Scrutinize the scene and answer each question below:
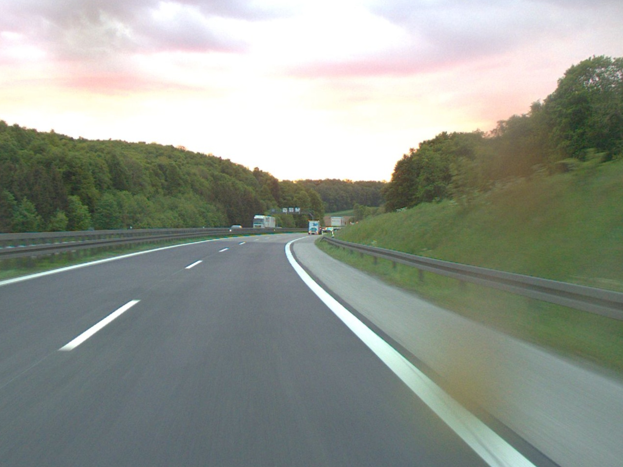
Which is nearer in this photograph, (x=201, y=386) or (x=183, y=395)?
(x=183, y=395)

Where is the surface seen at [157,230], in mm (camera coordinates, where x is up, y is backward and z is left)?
(213, -52866, 10410)

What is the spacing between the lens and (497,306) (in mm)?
13224

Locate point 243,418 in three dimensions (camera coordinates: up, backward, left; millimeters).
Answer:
(-1407, -6265, 542)

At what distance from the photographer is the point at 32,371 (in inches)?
315

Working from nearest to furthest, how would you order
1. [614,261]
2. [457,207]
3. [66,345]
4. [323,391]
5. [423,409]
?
[423,409] < [323,391] < [66,345] < [614,261] < [457,207]

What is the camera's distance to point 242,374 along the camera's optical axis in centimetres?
816

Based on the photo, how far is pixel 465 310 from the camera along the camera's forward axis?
14.4m

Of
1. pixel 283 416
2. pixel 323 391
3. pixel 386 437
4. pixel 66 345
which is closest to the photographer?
pixel 386 437

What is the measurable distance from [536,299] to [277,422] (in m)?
7.12

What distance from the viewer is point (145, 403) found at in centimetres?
665

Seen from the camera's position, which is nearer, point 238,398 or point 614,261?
point 238,398

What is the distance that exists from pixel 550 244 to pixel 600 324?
11757 millimetres

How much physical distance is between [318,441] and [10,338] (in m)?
6.06

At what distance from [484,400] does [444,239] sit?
2660cm

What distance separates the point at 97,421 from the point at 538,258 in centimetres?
1644

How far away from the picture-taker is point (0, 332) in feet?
34.8

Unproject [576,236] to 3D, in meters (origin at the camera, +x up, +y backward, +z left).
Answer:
(-0.08, -21.06, -6.88)

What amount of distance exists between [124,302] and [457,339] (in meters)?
6.91

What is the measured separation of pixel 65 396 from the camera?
689 cm

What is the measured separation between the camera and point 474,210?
35304mm

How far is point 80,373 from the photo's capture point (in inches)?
311

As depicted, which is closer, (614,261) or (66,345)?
(66,345)
